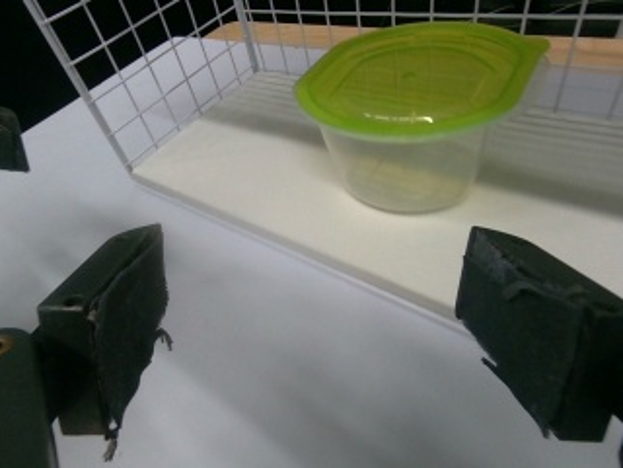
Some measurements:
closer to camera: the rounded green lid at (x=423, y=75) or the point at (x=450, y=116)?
The point at (x=450, y=116) is closest.

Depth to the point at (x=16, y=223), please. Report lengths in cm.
Maybe 30.7 centimeters.

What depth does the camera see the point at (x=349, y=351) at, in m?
The point at (x=349, y=351) sits about 0.194 meters away.

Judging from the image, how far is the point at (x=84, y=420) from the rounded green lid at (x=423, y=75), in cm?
Approximately 19.7 centimeters.

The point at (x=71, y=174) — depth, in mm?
Its depth is about 343 millimeters.

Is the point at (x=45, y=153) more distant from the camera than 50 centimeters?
no

